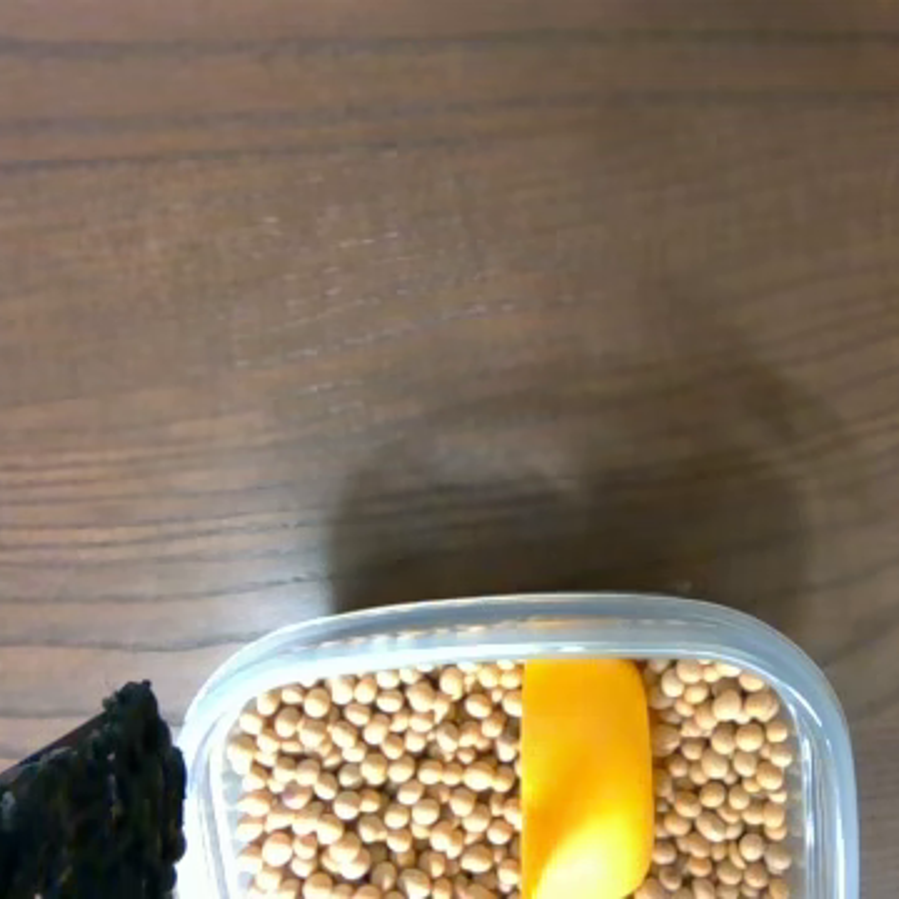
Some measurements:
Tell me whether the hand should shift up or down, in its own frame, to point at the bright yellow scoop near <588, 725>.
down
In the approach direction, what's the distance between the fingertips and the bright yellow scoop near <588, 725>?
7.2 centimetres
